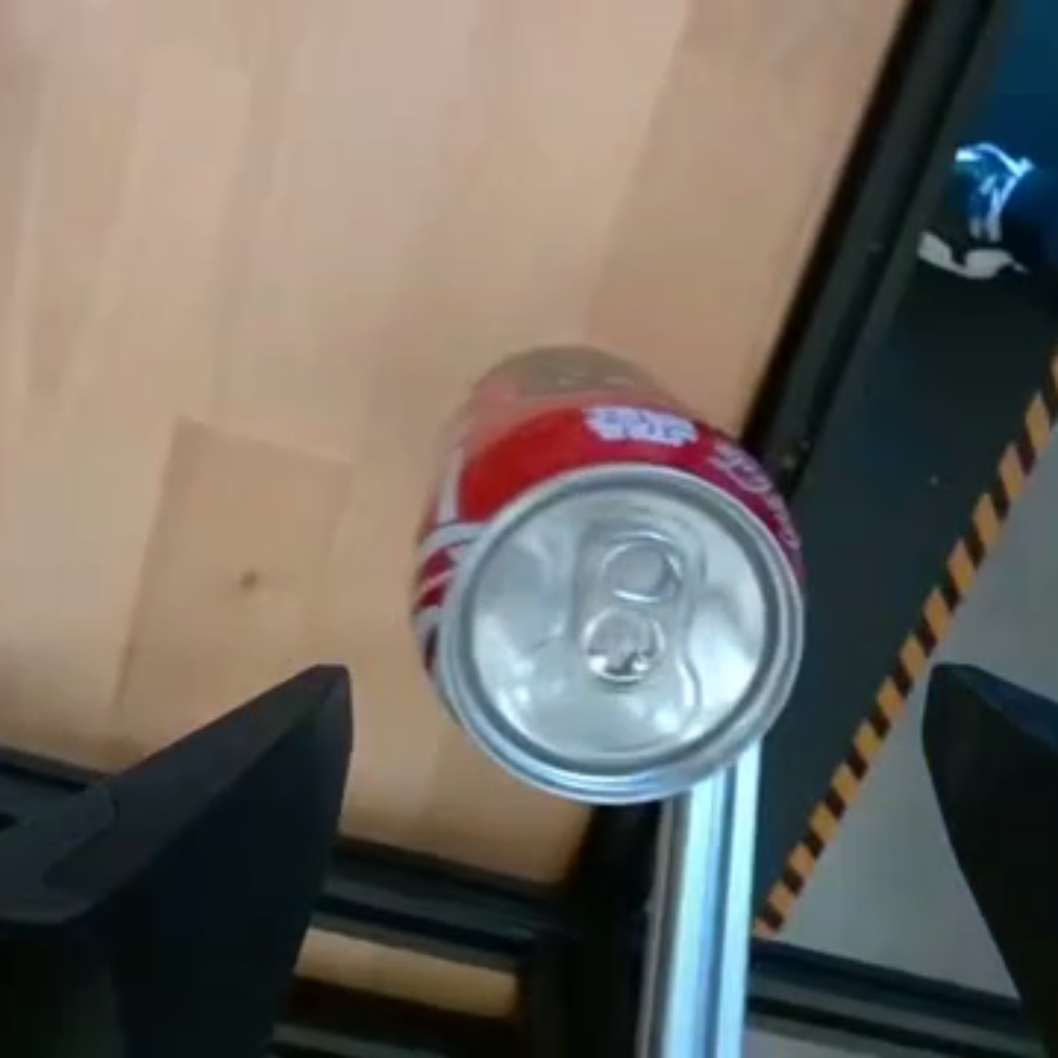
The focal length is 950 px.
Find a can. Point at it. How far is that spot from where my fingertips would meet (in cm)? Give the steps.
Where the fingertips would meet: at (628, 705), depth ≈ 11.0 cm
Can: at (606, 545), depth ≈ 13.8 cm
Forward = object depth − fingertip depth = 13.8 − 11.0 = 2.8 cm
Right of the fingertips ≈ 0.0 cm
Down from the fingertips ≈ -1.8 cm
Total distance = √(forward² + right² + down²) = √(2.8² + 0.0² + (-1.8)²) = 3.3 cm
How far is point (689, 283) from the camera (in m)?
0.249
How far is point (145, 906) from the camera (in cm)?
6.5
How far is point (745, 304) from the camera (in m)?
0.252
